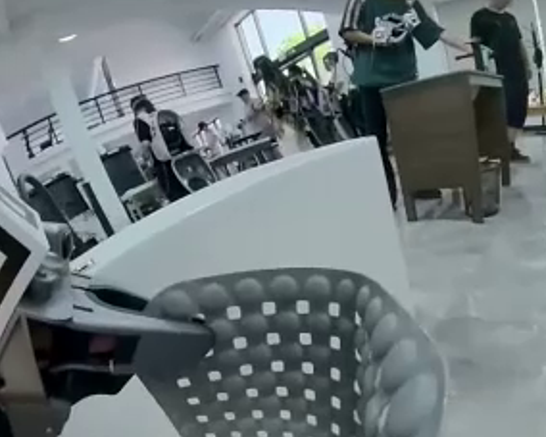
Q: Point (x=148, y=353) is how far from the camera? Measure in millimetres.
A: 179
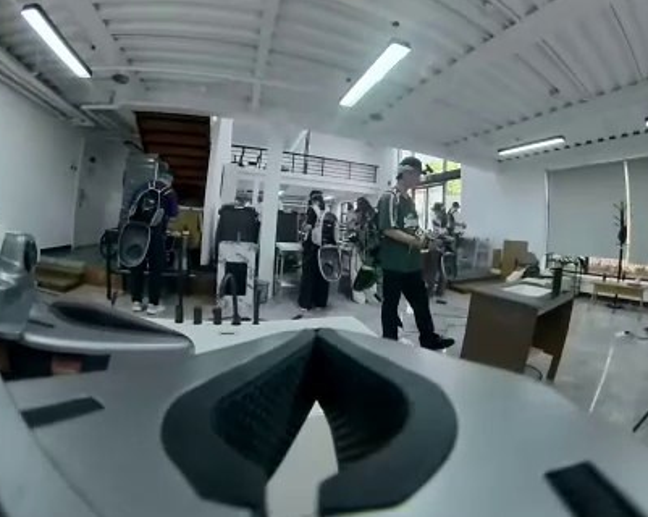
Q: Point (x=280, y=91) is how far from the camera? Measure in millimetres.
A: 2615
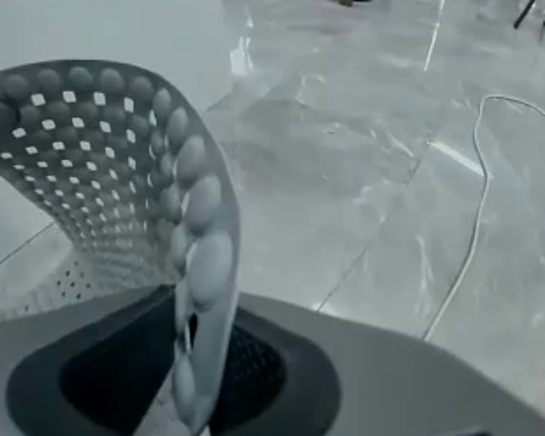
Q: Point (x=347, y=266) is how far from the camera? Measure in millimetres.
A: 455
